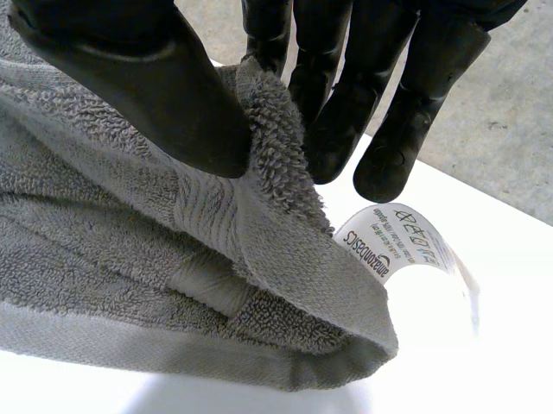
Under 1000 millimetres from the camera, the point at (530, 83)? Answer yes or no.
Yes.

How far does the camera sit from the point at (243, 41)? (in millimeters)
Approximately 689 millimetres.

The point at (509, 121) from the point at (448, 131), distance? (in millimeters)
Approximately 88 millimetres.

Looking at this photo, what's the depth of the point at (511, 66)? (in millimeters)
Approximately 521 millimetres.

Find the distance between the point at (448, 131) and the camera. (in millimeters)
Approximately 589 millimetres.

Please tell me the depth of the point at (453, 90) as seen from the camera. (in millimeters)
Approximately 565 millimetres.

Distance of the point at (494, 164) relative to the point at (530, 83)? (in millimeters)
Approximately 133 millimetres.

